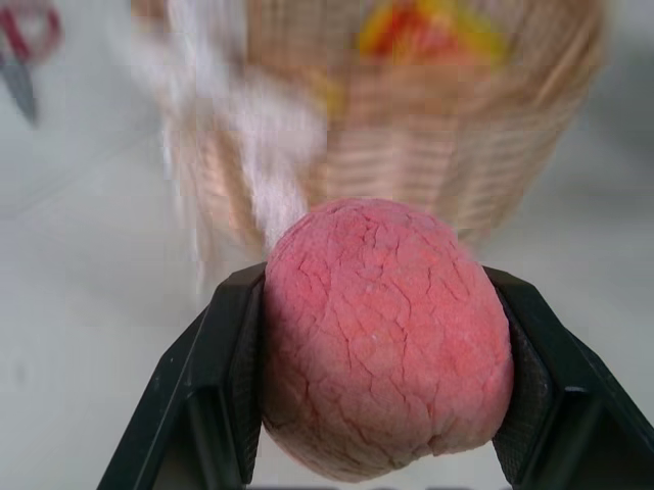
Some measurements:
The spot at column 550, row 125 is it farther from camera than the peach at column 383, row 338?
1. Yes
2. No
1
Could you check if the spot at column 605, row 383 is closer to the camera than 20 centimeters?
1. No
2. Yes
2
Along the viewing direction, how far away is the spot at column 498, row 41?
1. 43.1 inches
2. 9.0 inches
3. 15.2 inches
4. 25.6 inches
2
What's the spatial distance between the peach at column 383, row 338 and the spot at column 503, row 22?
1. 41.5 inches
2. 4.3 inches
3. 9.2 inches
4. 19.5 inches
3
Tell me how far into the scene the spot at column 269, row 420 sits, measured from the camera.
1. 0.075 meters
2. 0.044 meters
1
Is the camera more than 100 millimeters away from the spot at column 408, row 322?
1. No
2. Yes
1
